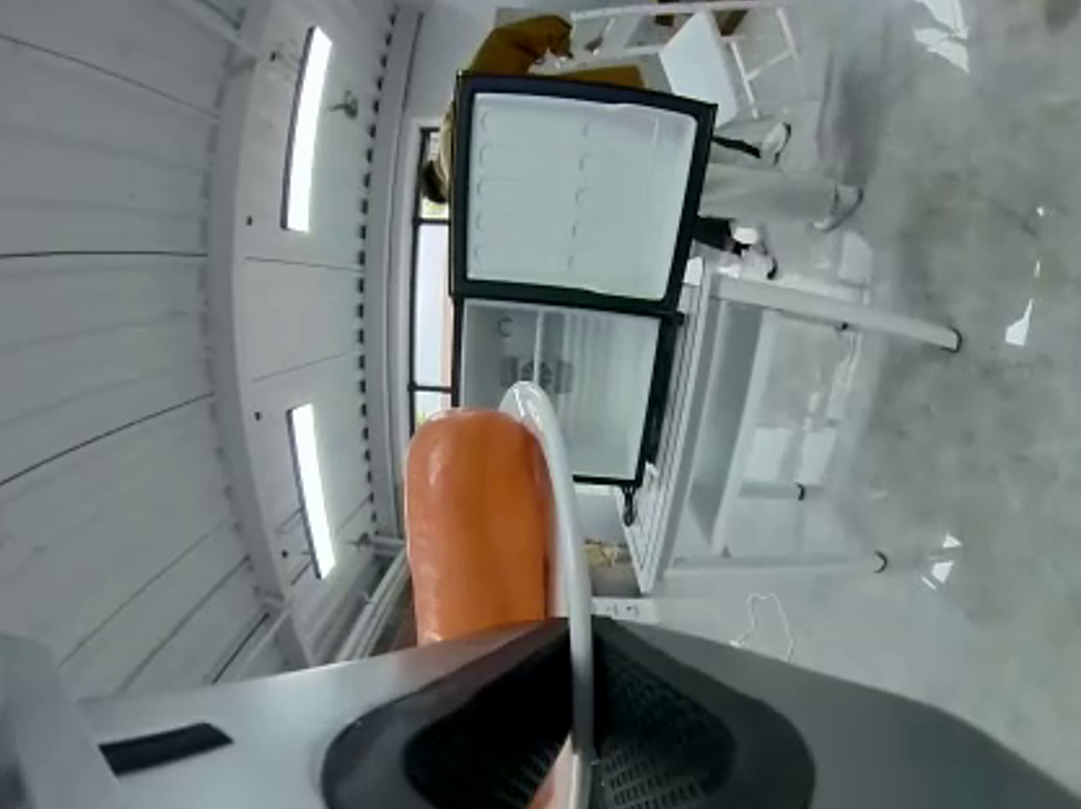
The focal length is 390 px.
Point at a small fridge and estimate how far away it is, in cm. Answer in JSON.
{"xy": [579, 182], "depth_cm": 63.2}
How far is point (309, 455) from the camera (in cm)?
214.4
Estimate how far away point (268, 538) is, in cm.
194.6
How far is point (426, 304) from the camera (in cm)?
371.1
